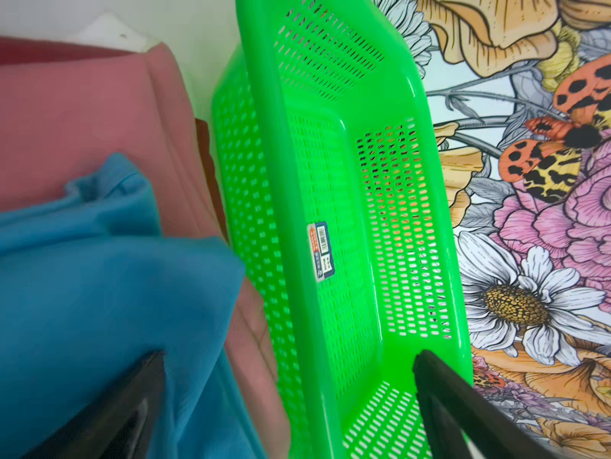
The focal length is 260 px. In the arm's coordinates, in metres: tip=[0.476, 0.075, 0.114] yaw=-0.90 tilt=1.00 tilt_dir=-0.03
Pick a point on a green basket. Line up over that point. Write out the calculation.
Green basket: at (326, 144)
Where the gripper would land: (223, 350)
Gap right in the image ≈ 0.154 m
Gap up in the image ≈ 0.180 m
Image right, in the arm's axes = (cos(yaw), sin(yaw)) = (cos(-0.90), sin(-0.90)) = (0.622, -0.783)
Image up, in the arm's axes = (-sin(yaw), cos(yaw)) = (0.783, 0.622)
Move = gap right · image right + gap up · image up = 0.154 · (0.622, -0.783) + 0.180 · (0.783, 0.622) = (0.237, -0.009) m
Goal = tip + move = (0.476, 0.075) + (0.237, -0.009) = (0.713, 0.066) m
Length of the move = √(0.237² + (-0.009)²) = 0.237 m
Lined up already (within 0.02 m)? 0.237 ≥ 0.02, so no
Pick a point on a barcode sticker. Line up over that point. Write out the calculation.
Barcode sticker: at (318, 233)
Where the gripper would land: (223, 350)
Gap right in the image ≈ 0.136 m
Gap up in the image ≈ 0.078 m
Image right, in the arm's axes = (cos(yaw), sin(yaw)) = (cos(-0.90), sin(-0.90)) = (0.622, -0.783)
Image up, in the arm's axes = (-sin(yaw), cos(yaw)) = (0.783, 0.622)
Move = gap right · image right + gap up · image up = 0.136 · (0.622, -0.783) + 0.078 · (0.783, 0.622) = (0.146, -0.058) m
Goal = tip + move = (0.476, 0.075) + (0.146, -0.058) = (0.622, 0.017) m
Length of the move = √(0.146² + (-0.058)²) = 0.157 m
Lined up already (within 0.02 m)? 0.157 ≥ 0.02, so no
